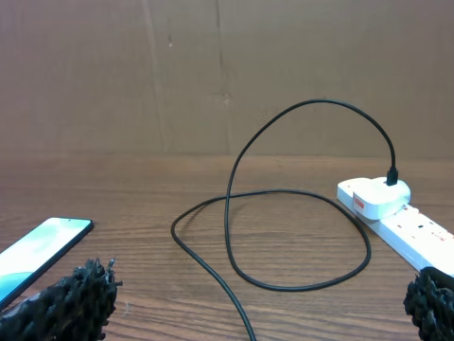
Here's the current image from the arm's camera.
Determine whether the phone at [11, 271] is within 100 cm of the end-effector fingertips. yes
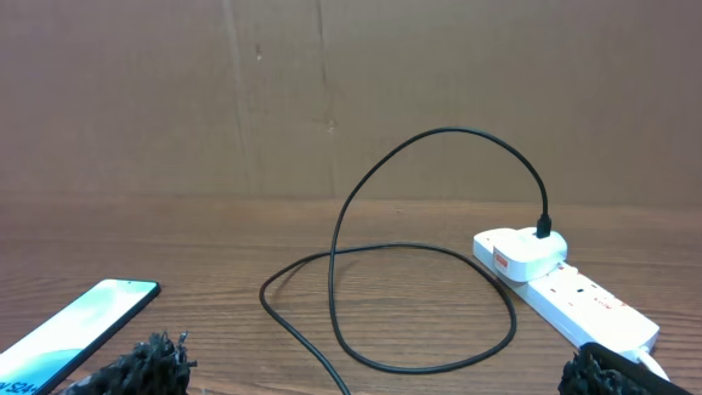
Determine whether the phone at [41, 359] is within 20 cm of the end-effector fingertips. no
